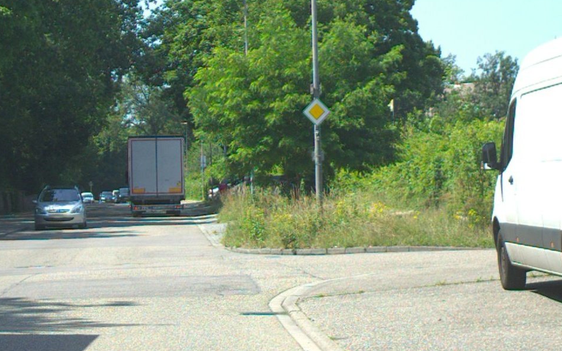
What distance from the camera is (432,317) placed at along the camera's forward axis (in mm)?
19826

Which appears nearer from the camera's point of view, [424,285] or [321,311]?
[321,311]

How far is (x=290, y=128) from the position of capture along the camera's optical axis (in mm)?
59393

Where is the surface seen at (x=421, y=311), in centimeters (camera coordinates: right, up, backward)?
(144, -138, -2084)

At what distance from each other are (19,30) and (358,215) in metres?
39.7

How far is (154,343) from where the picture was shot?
58.9 ft

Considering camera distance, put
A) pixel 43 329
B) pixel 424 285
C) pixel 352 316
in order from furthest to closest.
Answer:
pixel 424 285 → pixel 352 316 → pixel 43 329

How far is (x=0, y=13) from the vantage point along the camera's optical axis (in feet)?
250

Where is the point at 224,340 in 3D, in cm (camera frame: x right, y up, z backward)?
(-51, -148, -1836)

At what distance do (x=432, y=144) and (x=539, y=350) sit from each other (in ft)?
187

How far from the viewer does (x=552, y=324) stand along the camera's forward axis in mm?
18069

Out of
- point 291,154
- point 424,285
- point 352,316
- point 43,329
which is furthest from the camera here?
point 291,154

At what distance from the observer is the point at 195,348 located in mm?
17254

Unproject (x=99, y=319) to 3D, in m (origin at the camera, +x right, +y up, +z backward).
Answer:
(-1.88, -1.49, -20.91)

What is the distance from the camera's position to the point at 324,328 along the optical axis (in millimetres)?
19539

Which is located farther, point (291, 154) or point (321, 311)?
point (291, 154)

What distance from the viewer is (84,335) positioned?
1870cm

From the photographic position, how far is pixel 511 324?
18.4m

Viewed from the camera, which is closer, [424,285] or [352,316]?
[352,316]

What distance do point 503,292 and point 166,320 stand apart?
392cm

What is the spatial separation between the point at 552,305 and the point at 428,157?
49507mm

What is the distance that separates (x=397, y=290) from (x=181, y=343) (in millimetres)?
6438

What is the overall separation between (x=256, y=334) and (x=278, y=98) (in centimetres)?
4073
